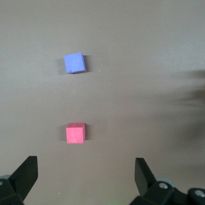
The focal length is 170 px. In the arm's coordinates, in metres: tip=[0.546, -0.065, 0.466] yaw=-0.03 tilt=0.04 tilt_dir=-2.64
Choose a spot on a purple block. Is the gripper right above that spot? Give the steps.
Purple block: pixel (74, 63)
Spot straight below the gripper: (98, 107)
Gap right in the picture ~ -0.076 m
Gap up in the picture ~ 0.156 m
Picture right, in the arm's axes = (cos(yaw), sin(yaw)) = (cos(-0.03), sin(-0.03)) = (1.000, -0.030)
Picture up, in the arm's axes = (-sin(yaw), cos(yaw)) = (0.030, 1.000)
Move = gap right * picture right + gap up * picture up = -0.076 * (1.000, -0.030) + 0.156 * (0.030, 1.000) = (-0.071, 0.158) m
New position = tip + move = (0.546, -0.065) + (-0.071, 0.158) = (0.475, 0.093) m
Length of the move = sqrt((-0.071)**2 + 0.158**2) = 0.173 m
Lined up (within 0.02 m)? 0.173 >= 0.02, so no
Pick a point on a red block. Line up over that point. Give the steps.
Red block: pixel (75, 133)
Spot straight below the gripper: (98, 107)
Gap right in the picture ~ -0.084 m
Gap up in the picture ~ -0.086 m
Picture right, in the arm's axes = (cos(yaw), sin(yaw)) = (cos(-0.03), sin(-0.03)) = (1.000, -0.030)
Picture up, in the arm's axes = (-sin(yaw), cos(yaw)) = (0.030, 1.000)
Move = gap right * picture right + gap up * picture up = -0.084 * (1.000, -0.030) + (-0.086) * (0.030, 1.000) = (-0.087, -0.083) m
New position = tip + move = (0.546, -0.065) + (-0.087, -0.083) = (0.459, -0.148) m
Length of the move = sqrt((-0.087)**2 + (-0.083)**2) = 0.120 m
Lined up before the move (within 0.02 m)? 0.120 >= 0.02, so no
